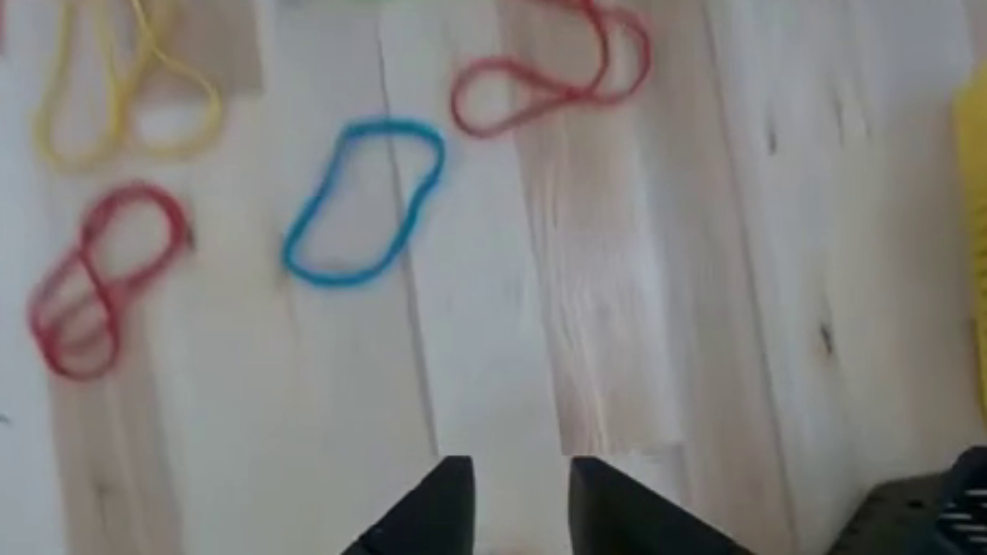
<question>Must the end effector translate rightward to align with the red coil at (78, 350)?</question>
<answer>no</answer>
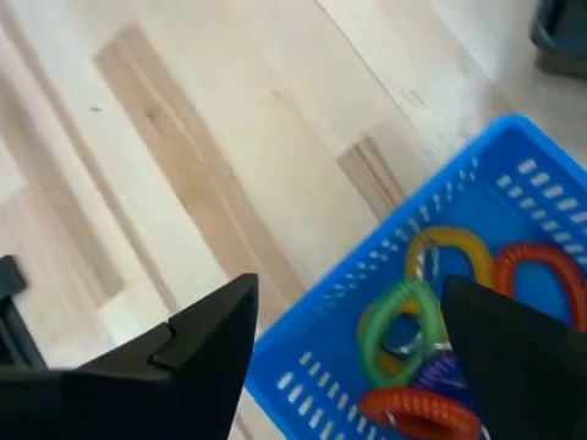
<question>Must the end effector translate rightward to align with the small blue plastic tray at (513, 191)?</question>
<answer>yes</answer>
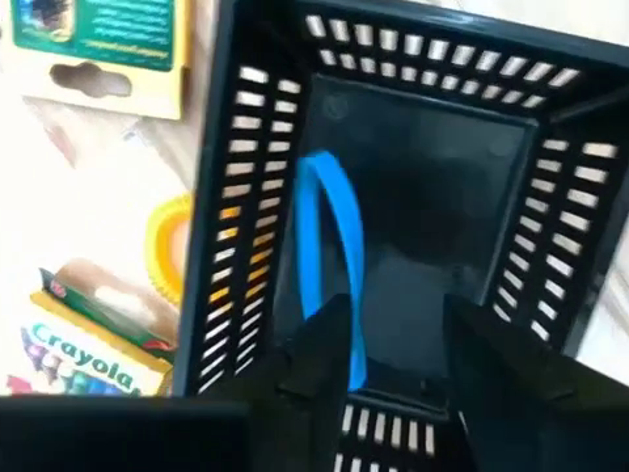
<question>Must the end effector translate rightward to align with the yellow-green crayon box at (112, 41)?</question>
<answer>no</answer>
